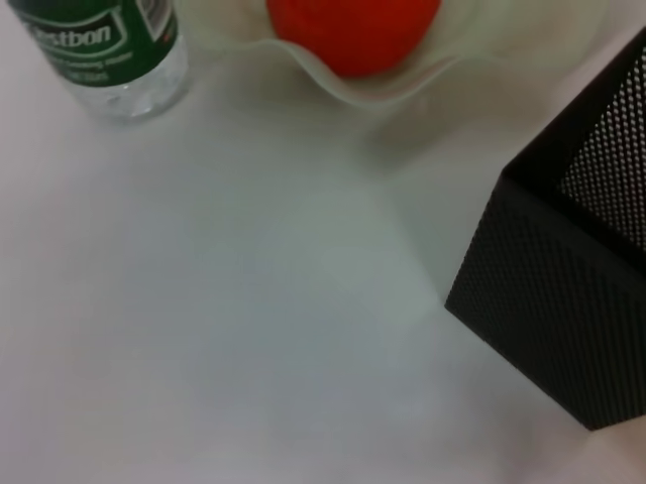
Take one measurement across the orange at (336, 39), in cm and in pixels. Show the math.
Real span ≈ 6.4 cm
Edge pixels: (281, 39), (421, 39)
Span in the image = 421 − 281 = 140 px
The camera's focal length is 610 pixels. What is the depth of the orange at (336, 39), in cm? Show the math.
Distance from the camera = focal length × real span ÷ span in the image = 610 × 6.4 ÷ 140 = 27.9 cm
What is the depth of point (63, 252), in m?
0.27
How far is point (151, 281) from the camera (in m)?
0.26
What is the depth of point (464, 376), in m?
0.24
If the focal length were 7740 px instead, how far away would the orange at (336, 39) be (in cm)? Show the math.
Distance from the camera = focal length × real span ÷ span in the image = 7740 × 6.4 ÷ 140 = 353.8 cm
